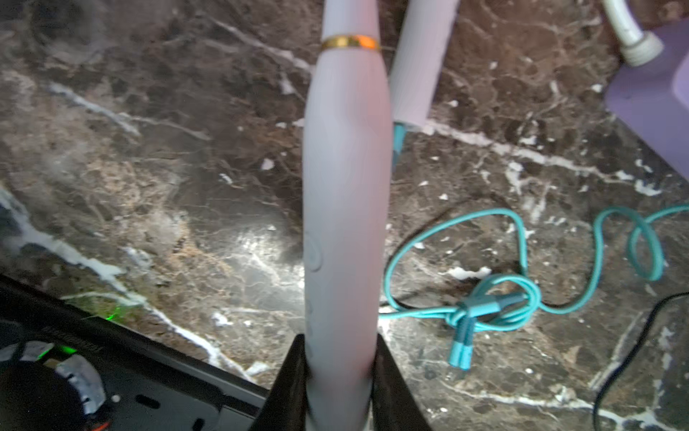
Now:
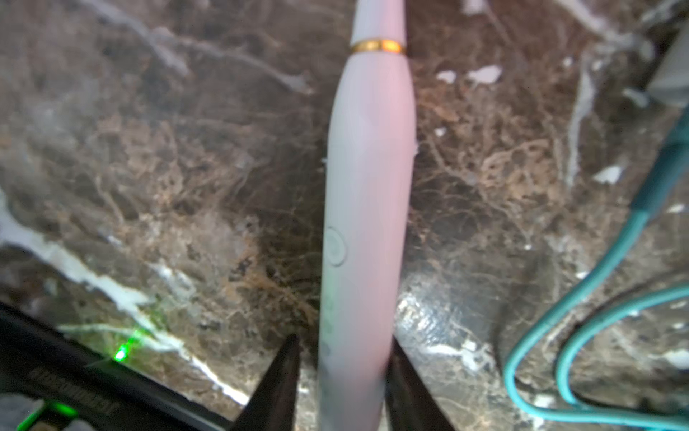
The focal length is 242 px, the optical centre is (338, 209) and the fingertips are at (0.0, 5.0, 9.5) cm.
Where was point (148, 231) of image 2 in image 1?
[120, 227]
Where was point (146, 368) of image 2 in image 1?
[122, 320]
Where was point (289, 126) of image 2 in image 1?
[199, 158]
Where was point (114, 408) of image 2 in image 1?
[100, 349]
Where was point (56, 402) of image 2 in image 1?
[61, 344]
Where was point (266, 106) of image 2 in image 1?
[184, 148]
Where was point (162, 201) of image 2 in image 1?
[127, 207]
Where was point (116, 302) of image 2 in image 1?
[100, 275]
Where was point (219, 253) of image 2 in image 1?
[164, 236]
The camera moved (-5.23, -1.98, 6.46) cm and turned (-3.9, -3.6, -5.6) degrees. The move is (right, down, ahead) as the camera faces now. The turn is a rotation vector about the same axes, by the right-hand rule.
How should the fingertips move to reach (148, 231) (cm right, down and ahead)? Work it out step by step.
Match in image 1: (120, 227)
Lens distortion: small
Without the rotation = (120, 227) rotated by (3.9, 3.6, 5.6) degrees = (146, 190)
Parallax in y = 190 - 231 = -41 px
Pixels from centre = 190 - 209 = -19 px
Depth = (focal length * move down - pixels from centre * move ahead) / parallax = (242 * (-1.98) - (-19) * 6.46) / (-41) = (-479.16 - (-122.74)) / (-41) = -356.42 / (-41) = 8.7 cm
Right of the camera = (x - centre x) * depth / focal length = (148 - 338) * 8.7 / 242 = -6.8 cm
Down from the camera = (y - centre y) * depth / focal length = (231 - 209) * 8.7 / 242 = 0.8 cm
From the fingertips = (right, down, depth) - fingertips = (-6.8, 0.8, 8.7) - (0.0, 5.0, 9.5) = (-6.8, -4.2, -0.8) cm
Would closing now pinch that exact spot? no
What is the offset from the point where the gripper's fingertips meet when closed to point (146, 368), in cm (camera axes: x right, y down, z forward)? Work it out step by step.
Match in image 1: (122, 320)
Lens distortion: small
Without the rotation = (122, 320) rotated by (3.9, 3.6, 5.6) degrees = (145, 277)
Parallax in y = 277 - 368 = -91 px
Pixels from centre = 277 - 209 = 68 px
Depth = (focal length * move down - pixels from centre * move ahead) / parallax = (242 * (-1.98) - 68 * 6.46) / (-91) = (-479.16 - 439.28) / (-91) = -918.44 / (-91) = 10.1 cm
Right of the camera: about -8.0 cm
Down from the camera: about 6.3 cm
From the fingertips = (right, down, depth) - fingertips = (-8.0, 6.3, 10.1) - (0.0, 5.0, 9.5) = (-8.0, 1.3, 0.6) cm
Would closing now pinch that exact spot? no
